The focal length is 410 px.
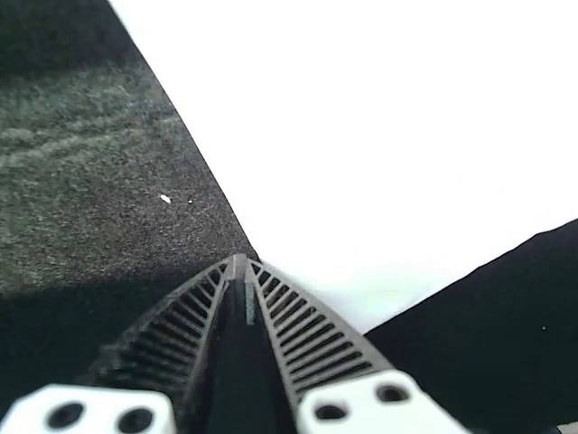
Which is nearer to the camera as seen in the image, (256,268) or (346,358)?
(346,358)

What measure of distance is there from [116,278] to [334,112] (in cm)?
10.6

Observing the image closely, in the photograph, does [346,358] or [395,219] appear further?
[395,219]

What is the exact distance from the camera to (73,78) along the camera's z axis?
5.43 inches

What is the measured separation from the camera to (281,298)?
4.34 inches

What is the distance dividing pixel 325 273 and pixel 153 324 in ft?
0.230

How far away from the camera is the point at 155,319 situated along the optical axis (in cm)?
9.7

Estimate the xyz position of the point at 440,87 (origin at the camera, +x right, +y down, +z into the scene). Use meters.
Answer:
(0.051, -0.039, 0.129)

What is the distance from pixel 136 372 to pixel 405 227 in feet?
0.322

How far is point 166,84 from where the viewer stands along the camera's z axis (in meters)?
0.131

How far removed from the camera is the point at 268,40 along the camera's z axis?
0.411 feet

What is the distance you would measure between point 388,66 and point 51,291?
5.99 inches

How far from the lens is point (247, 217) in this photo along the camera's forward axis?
144 millimetres

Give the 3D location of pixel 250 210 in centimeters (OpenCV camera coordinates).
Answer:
(-1.0, 0.0, 14.3)

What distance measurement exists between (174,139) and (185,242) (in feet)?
0.130

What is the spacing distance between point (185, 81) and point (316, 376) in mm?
95

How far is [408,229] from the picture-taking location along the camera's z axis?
0.471 ft

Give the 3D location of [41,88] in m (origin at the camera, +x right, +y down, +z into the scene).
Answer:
(-0.080, -0.041, 0.139)

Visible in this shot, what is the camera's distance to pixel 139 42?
132mm

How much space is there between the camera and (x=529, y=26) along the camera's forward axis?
12.5cm

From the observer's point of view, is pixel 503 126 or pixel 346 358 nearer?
pixel 346 358
